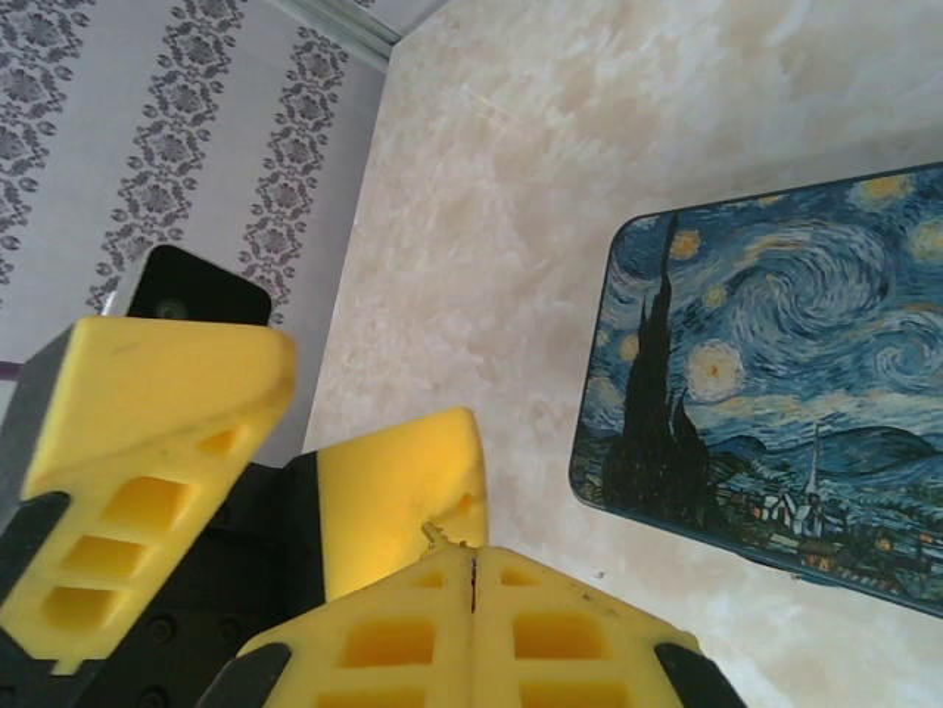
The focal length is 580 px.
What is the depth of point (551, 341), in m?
0.390
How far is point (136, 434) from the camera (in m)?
0.083
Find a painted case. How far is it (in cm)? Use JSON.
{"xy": [761, 412], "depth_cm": 19.6}
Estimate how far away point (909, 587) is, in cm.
15.4
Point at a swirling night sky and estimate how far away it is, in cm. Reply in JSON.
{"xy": [806, 301], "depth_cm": 19.2}
